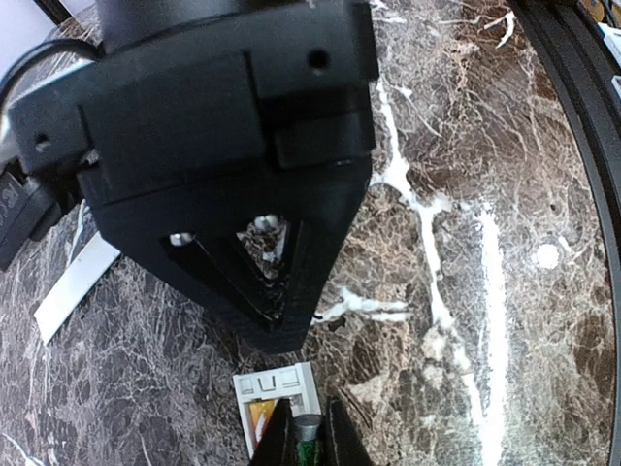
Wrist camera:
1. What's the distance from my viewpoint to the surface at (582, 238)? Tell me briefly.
Depth: 12.6 centimeters.
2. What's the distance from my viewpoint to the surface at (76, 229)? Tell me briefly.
Depth: 20.7 centimeters.
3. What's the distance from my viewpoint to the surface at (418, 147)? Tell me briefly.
Depth: 16.4 centimeters.
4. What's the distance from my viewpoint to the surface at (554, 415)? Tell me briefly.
Depth: 10.4 centimeters.
